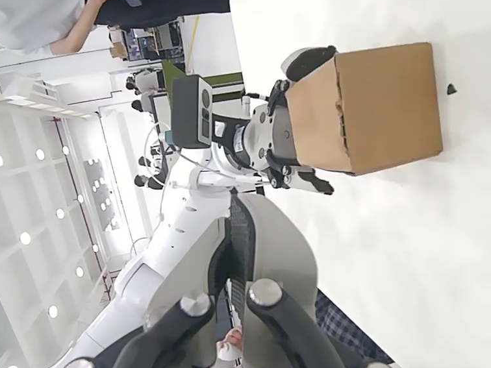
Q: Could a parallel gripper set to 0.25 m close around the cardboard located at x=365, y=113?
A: Yes
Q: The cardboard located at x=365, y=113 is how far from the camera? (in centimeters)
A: Its depth is about 22 cm.
